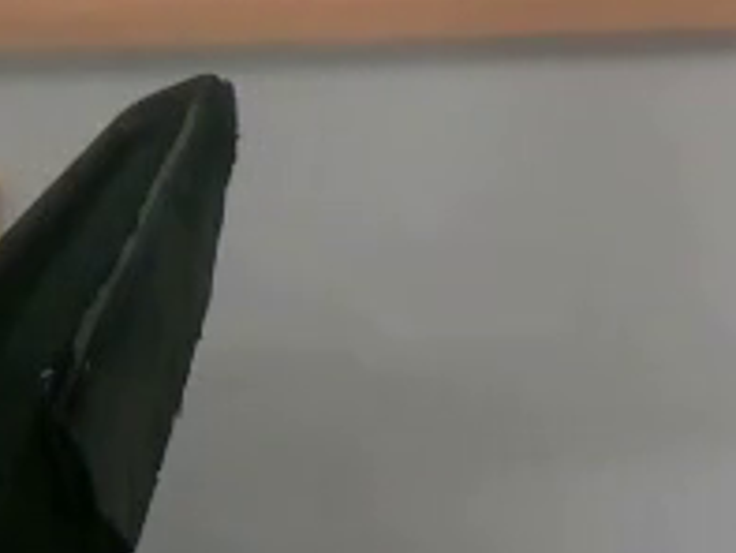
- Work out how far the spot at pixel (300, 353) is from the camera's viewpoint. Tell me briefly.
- The depth is 62.5 centimeters.
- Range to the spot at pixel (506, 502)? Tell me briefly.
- 71.4 centimeters or so.
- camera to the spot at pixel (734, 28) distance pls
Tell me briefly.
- The depth is 42.4 centimeters.
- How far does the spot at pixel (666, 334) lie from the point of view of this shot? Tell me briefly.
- The depth is 58.0 centimeters.
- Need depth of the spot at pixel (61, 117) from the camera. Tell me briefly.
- 51.7 centimeters.
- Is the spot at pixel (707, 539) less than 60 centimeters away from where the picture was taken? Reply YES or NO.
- NO
